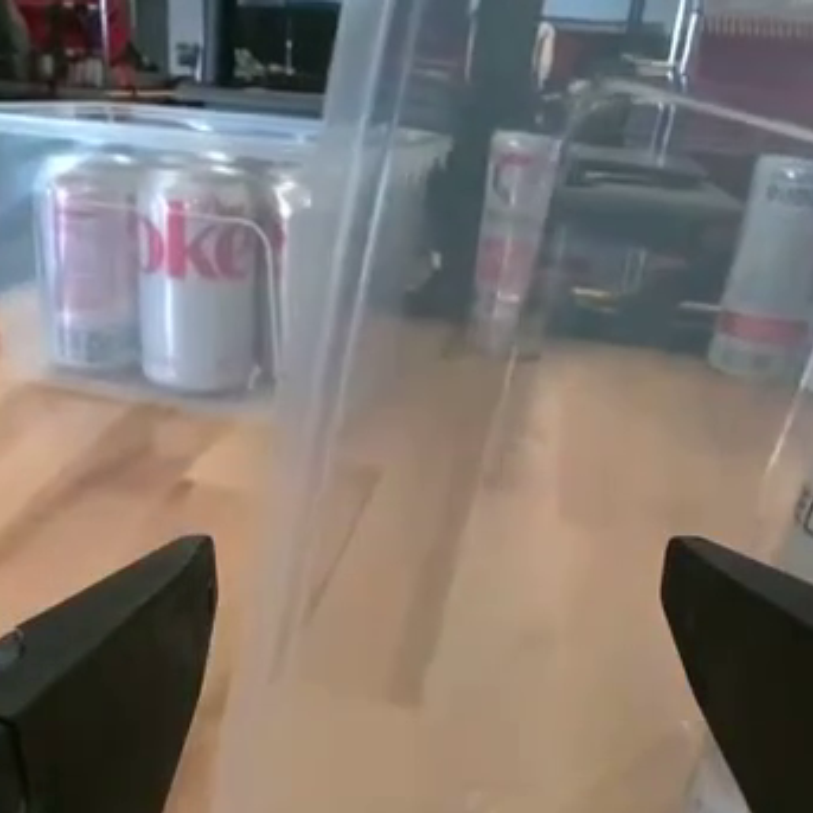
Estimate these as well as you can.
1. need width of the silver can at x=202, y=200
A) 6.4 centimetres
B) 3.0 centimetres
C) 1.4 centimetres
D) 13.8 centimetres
A)
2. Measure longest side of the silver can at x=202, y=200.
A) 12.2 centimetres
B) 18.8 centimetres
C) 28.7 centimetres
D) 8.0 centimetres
A)
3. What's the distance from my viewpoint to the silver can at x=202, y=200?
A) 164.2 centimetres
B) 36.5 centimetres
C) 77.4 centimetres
B)
